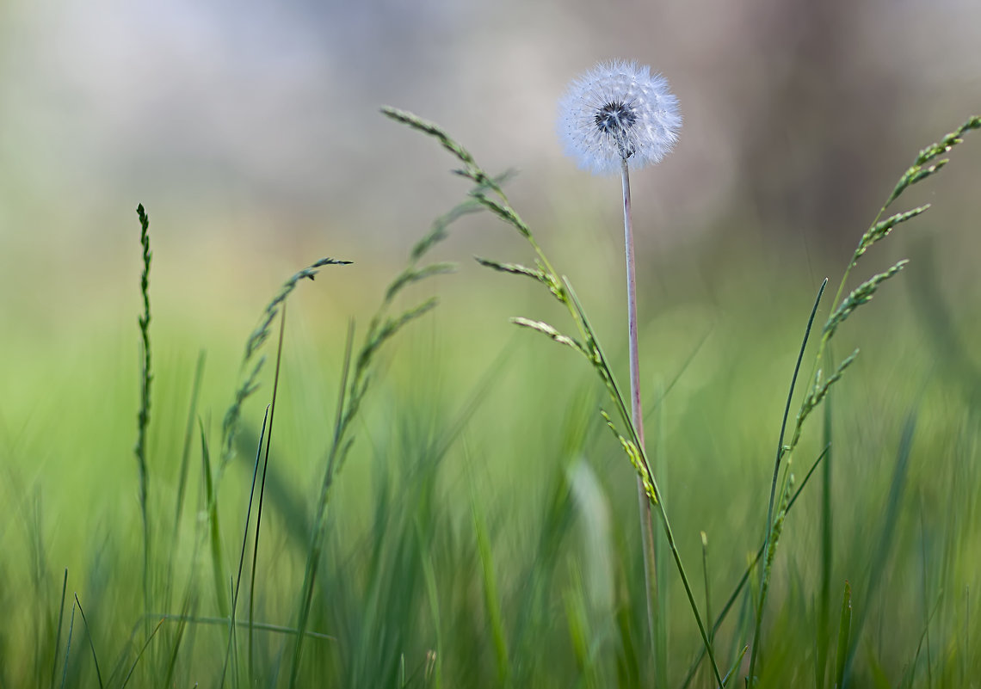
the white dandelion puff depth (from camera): 36.6 cm
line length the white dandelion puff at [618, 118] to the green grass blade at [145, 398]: 21.1 cm
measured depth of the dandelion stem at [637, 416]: 33.9 cm
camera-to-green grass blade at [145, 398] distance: 37.6 cm
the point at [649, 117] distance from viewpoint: 36.3 cm
